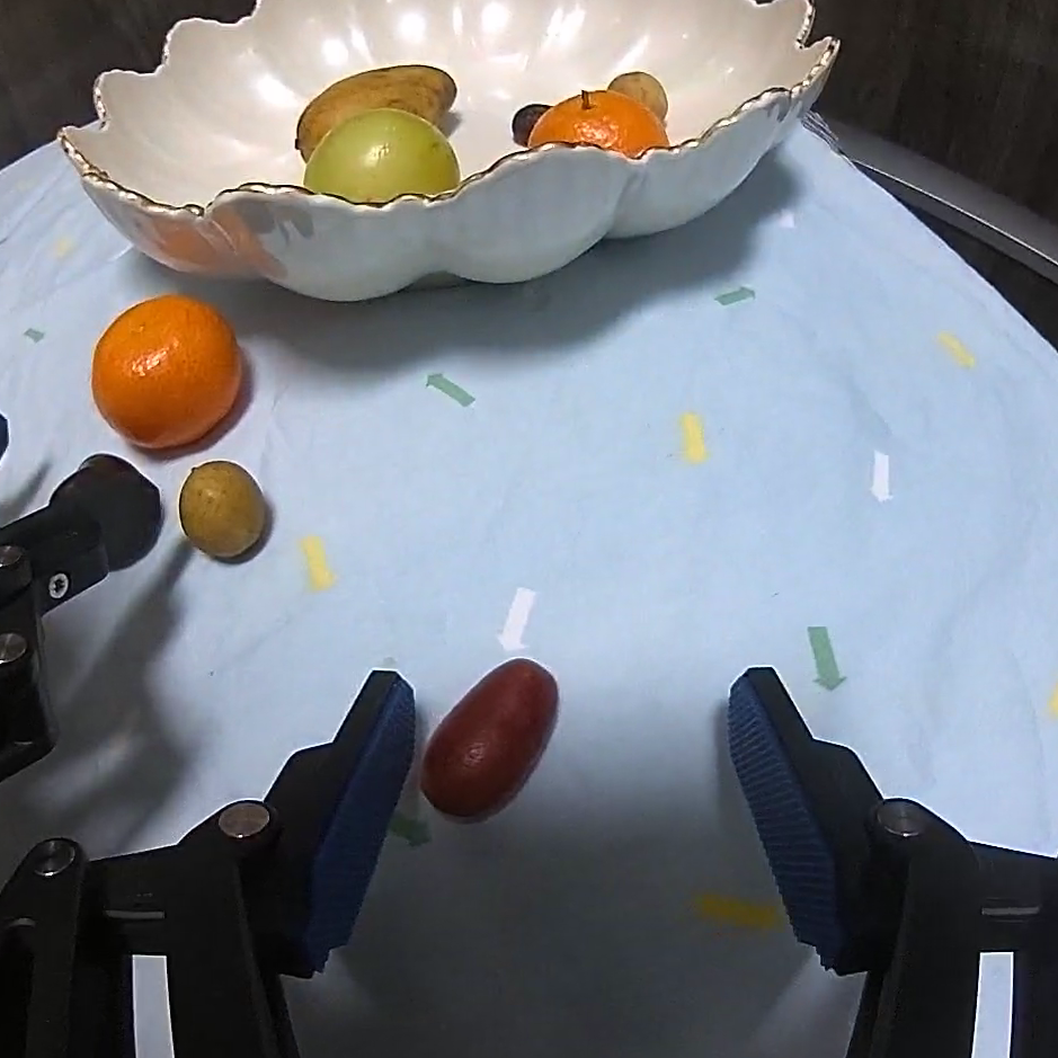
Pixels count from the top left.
In reality, the red oval fruit at (x=488, y=745) is 1.8 centimeters wide.
The scene depth at the red oval fruit at (x=488, y=745) is 11.8 centimeters.
Between the small yellow fruit at (x=224, y=515) and the white scalloped bowl at (x=187, y=159), the greater distance from the camera belongs to the white scalloped bowl.
The red oval fruit at (x=488, y=745) and the white scalloped bowl at (x=187, y=159) sit about 25.7 centimeters from each other.
